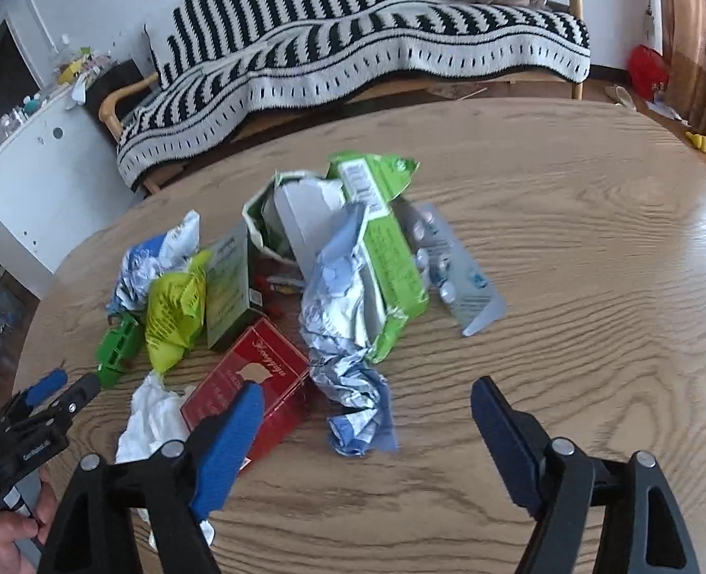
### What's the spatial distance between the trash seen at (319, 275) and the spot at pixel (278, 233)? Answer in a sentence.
The Euclidean distance from the trash seen at (319, 275) to the spot at pixel (278, 233) measures 5.6 cm.

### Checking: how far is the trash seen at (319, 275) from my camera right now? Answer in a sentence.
Along the camera's viewing axis, the trash seen at (319, 275) is 14.8 cm out.

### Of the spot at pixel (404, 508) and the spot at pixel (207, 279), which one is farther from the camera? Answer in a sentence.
Of the spot at pixel (207, 279) and the spot at pixel (404, 508), the more distant from the viewpoint is the spot at pixel (207, 279).

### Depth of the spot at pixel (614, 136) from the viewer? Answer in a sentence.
The range from the camera to the spot at pixel (614, 136) is 23.7 cm.

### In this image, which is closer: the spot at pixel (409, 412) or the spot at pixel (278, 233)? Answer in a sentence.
When the spot at pixel (409, 412) and the spot at pixel (278, 233) are compared by distance to the camera, the closer is the spot at pixel (409, 412).

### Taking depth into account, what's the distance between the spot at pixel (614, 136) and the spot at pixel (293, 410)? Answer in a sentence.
A string stretched from the spot at pixel (614, 136) to the spot at pixel (293, 410) would measure 41.2 cm.

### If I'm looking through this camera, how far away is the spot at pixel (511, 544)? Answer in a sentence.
The spot at pixel (511, 544) lies at roughly 10.1 cm from the camera.

